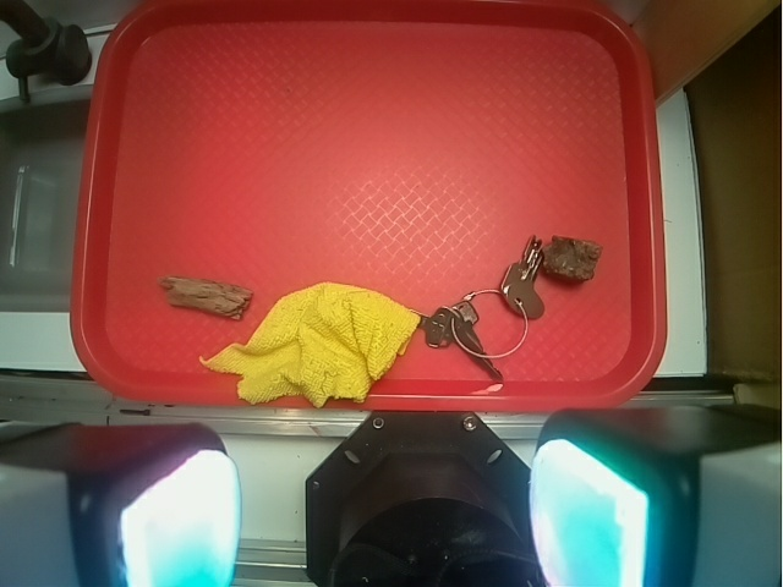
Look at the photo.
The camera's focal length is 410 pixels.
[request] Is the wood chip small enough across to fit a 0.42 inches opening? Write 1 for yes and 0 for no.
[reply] 0
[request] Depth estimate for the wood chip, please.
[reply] 11.1 inches.
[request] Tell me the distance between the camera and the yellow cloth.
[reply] 10.3 inches.
